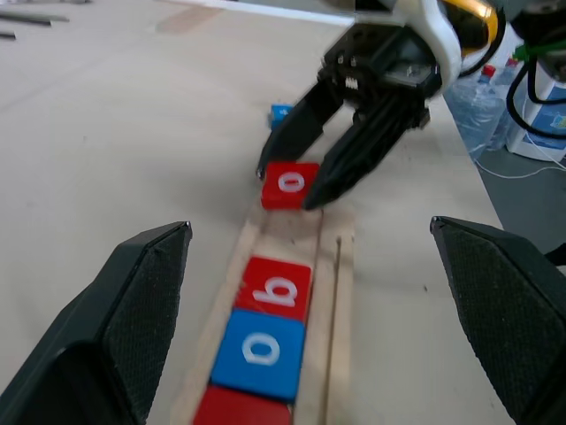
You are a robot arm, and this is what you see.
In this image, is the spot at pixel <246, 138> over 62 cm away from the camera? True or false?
False

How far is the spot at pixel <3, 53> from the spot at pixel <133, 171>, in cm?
28.3

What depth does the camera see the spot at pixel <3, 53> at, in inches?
14.4

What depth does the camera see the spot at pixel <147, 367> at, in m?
0.070

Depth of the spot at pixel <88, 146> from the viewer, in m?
0.244

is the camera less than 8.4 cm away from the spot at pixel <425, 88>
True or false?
False

